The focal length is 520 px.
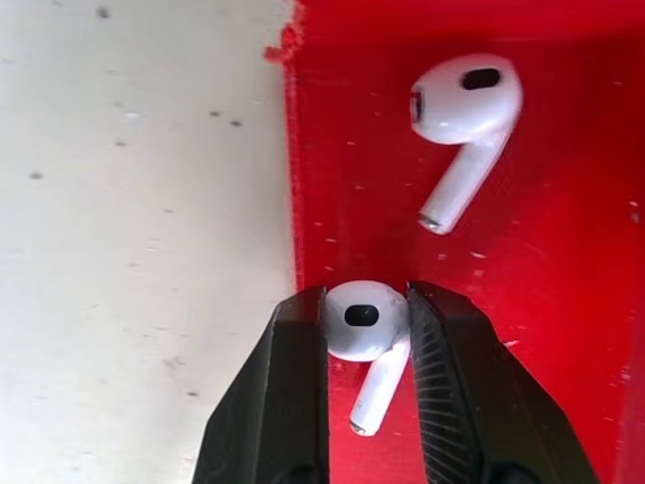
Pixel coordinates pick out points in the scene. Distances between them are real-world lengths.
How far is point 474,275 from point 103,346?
8.6 cm

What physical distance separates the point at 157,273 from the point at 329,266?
3.8cm

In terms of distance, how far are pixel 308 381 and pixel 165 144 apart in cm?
6.3

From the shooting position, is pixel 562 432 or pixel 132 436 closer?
pixel 562 432

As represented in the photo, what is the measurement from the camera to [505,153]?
103mm

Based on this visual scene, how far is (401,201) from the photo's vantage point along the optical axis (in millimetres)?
107

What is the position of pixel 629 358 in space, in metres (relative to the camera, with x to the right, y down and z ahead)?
(0.071, 0.027, 0.114)

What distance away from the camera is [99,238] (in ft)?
0.372

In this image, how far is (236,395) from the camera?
0.070 meters

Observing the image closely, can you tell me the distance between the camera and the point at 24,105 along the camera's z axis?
0.105 meters

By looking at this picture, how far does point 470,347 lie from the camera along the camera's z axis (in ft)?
0.234

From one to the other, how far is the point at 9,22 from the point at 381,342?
3.69 inches

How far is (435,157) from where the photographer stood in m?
0.104

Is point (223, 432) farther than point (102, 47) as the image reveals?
No

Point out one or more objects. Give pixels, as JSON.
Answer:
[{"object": "red tray", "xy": [554, 375]}]

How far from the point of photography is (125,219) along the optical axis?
112 mm

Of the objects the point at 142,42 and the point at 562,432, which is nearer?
the point at 562,432

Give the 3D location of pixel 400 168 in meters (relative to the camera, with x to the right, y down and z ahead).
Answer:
(0.016, -0.015, 0.105)
